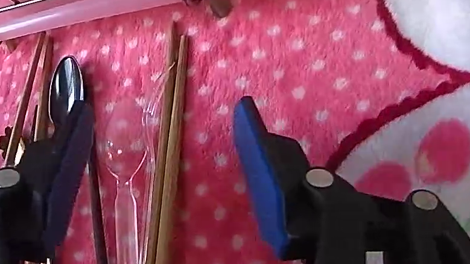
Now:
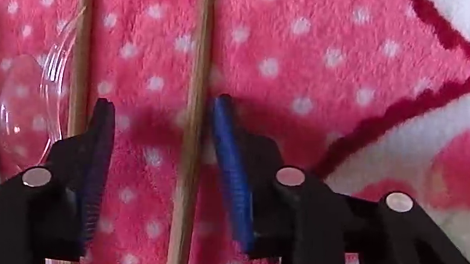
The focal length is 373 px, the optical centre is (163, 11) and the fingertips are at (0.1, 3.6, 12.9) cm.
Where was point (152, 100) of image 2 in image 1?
[221, 121]
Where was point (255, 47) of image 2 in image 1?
[289, 80]
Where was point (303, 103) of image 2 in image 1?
[322, 114]
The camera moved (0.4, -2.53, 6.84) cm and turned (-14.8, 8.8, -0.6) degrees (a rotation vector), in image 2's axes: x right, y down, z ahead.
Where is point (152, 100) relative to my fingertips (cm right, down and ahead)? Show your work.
Match in image 1: (221, 121)
Lens distortion: small
Corrected for the turn = (221, 121) rotated by (14.8, -8.8, 0.6) degrees = (161, 21)
Shift in y = 21 - 100 = -79 px
Pixels from centre = 21 - 11 = 10 px
Depth = (focal length · move down - pixels from centre · move ahead) / shift = (373 · (-2.53) - 10 · 6.84) / (-79) = (-943.69 - 68.4) / (-79) = -1012.09 / (-79) = 12.8 cm
Right of the camera = (x - centre x) · depth / focal length = (152 - 163) · 12.8 / 373 = -0.4 cm
Down from the camera = (y - centre y) · depth / focal length = (100 - 11) · 12.8 / 373 = 3.1 cm
From the fingertips = (right, down, depth) - fingertips = (-0.4, 3.1, 12.8) - (0.1, 3.6, 12.9) = (-0.5, -0.5, -0.1) cm
Between the fingers? yes
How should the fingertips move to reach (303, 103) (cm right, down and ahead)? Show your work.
Match in image 1: (322, 114)
Lens distortion: noticeable, but triangulation still works here
Corrected for the turn = (322, 114) rotated by (14.8, -8.8, 0.6) degrees = (253, 14)
Shift in y = 14 - 103 = -89 px
Pixels from centre = 14 - 11 = 3 px
Depth = (focal length · move down - pixels from centre · move ahead) / shift = (373 · (-2.53) - 3 · 6.84) / (-89) = (-943.69 - 20.52) / (-89) = -964.21 / (-89) = 10.8 cm
Right of the camera ≈ 4.4 cm
Down from the camera ≈ 2.9 cm
From the fingertips = (right, down, depth) - fingertips = (4.4, 2.9, 10.8) - (0.1, 3.6, 12.9) = (4.3, -0.7, -2.1) cm
Between the fingers? maybe
